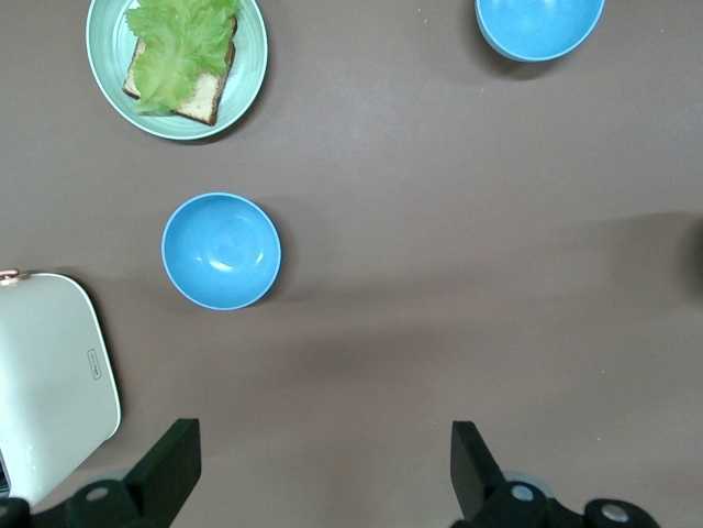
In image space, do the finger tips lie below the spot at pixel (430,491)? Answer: No.
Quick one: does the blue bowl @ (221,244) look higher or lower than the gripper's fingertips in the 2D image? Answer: Higher.
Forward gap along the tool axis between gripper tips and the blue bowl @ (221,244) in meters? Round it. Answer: Approx. 0.36 m.
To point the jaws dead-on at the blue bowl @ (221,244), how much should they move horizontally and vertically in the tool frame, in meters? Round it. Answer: 0.15 m left, 0.06 m up.
